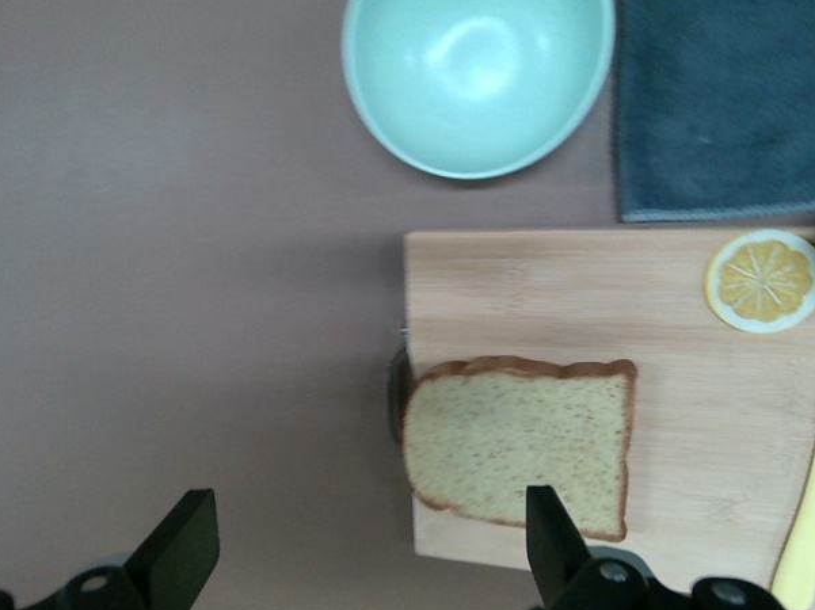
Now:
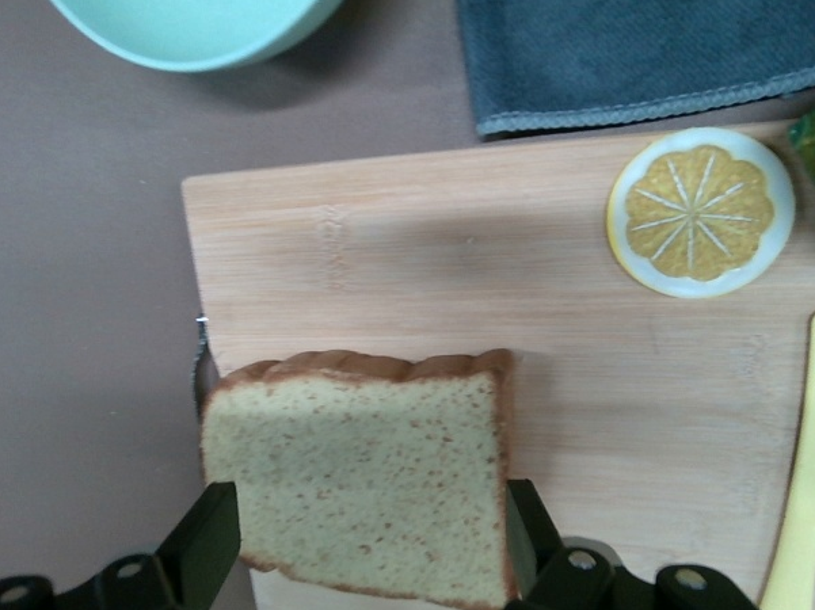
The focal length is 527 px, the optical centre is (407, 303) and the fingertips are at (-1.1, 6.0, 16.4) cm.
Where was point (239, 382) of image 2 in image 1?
[442, 375]
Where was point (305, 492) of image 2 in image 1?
[481, 453]
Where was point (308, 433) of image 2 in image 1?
[490, 411]
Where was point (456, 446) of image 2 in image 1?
[595, 422]
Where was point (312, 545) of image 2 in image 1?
[480, 490]
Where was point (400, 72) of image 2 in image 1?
[563, 175]
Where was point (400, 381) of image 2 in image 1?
[562, 378]
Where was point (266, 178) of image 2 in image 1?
[471, 237]
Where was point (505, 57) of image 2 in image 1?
[645, 174]
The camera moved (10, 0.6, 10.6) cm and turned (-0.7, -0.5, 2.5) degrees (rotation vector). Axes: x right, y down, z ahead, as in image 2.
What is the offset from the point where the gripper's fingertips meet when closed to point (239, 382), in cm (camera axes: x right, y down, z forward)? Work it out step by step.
Match in image 1: (442, 375)
Lens distortion: small
With the camera's turn undone = (442, 375) rotated by (0.7, 0.5, -2.5) degrees = (450, 367)
Parallax in x = 450 - 239 = 211 px
Pixels from centre = 450 - 407 = 43 px
Depth = (focal length × move right - pixels from centre × move ahead) / parallax = (527 × 10 - 43 × 10.6) / 211 = (5270 - 455.8) / 211 = 4814.2 / 211 = 22.8 cm
Right of the camera = (x - centre x) × depth / focal length = (239 - 407) × 22.8 / 527 = -7.3 cm
Down from the camera = (y - centre y) × depth / focal length = (382 - 303) × 22.8 / 527 = 3.4 cm
From the fingertips = (right, down, depth) - fingertips = (-7.3, 3.4, 22.8) - (-1.1, 6.0, 16.4) = (-6.2, -2.6, 6.4) cm
Would closing now pinch that exact spot? no
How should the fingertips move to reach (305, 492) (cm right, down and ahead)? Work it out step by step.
Match in image 1: (481, 453)
Lens distortion: small
With the camera's turn undone = (481, 453) rotated by (0.7, 0.5, -2.5) degrees = (492, 443)
Parallax in x = 492 - 305 = 187 px
Pixels from centre = 492 - 407 = 85 px
Depth = (focal length × move right - pixels from centre × move ahead) / parallax = (527 × 10 - 85 × 10.6) / 187 = (5270 - 901) / 187 = 4369 / 187 = 23.4 cm
Right of the camera = (x - centre x) × depth / focal length = (305 - 407) × 23.4 / 527 = -4.5 cm
Down from the camera = (y - centre y) × depth / focal length = (492 - 303) × 23.4 / 527 = 8.4 cm
From the fingertips = (right, down, depth) - fingertips = (-4.5, 8.4, 23.4) - (-1.1, 6.0, 16.4) = (-3.4, 2.4, 7.0) cm
Would closing now pinch that exact spot? no
